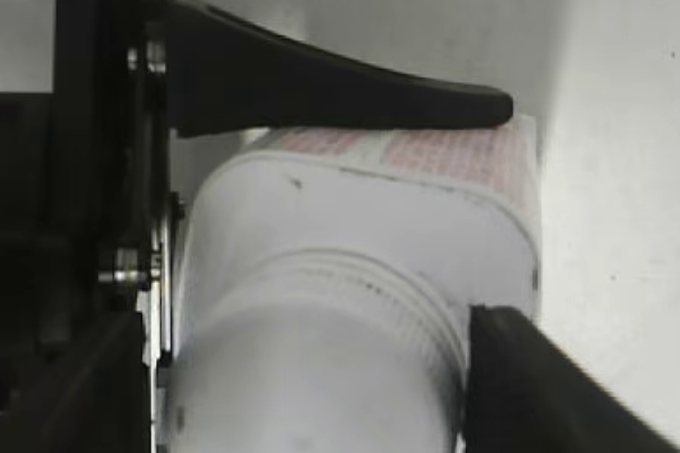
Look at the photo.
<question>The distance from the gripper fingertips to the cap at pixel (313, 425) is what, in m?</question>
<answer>0.010</answer>
